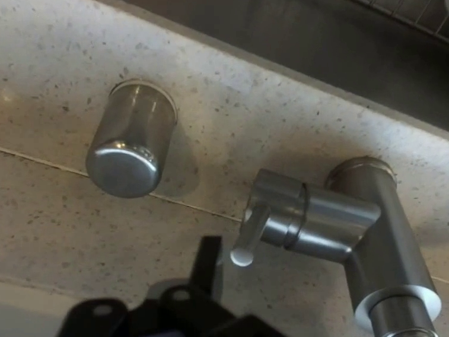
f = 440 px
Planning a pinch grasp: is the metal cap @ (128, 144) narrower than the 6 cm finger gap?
yes
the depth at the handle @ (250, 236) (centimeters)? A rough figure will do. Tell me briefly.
The range from the camera to the handle @ (250, 236) is 22 cm.
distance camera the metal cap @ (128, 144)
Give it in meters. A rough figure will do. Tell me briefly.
Looking through the camera, the metal cap @ (128, 144) is about 0.24 m away.
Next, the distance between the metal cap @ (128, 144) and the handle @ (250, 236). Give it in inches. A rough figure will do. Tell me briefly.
The vector from the metal cap @ (128, 144) to the handle @ (250, 236) has a length of 3 in.
